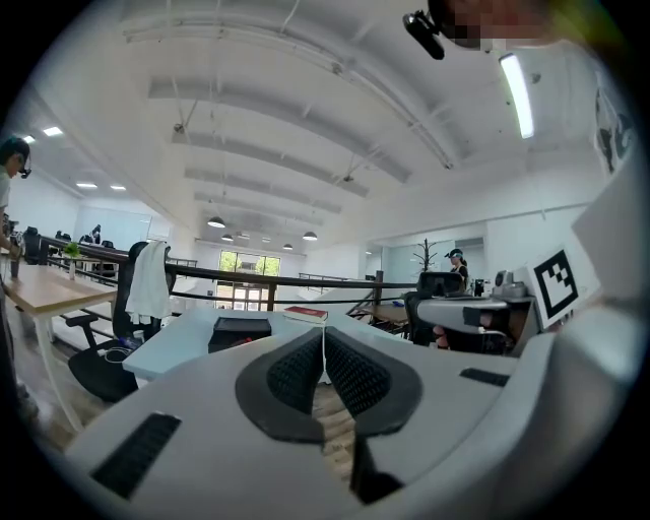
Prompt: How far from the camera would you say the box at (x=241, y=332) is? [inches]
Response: 22.6in

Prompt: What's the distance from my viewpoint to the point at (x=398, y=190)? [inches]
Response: 167.8in

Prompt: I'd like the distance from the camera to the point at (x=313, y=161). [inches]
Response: 141.6in

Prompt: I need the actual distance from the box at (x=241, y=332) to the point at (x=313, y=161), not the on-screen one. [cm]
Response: 412.6cm

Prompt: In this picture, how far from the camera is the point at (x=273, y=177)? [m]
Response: 4.241m

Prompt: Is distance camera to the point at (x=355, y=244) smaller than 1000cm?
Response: Yes

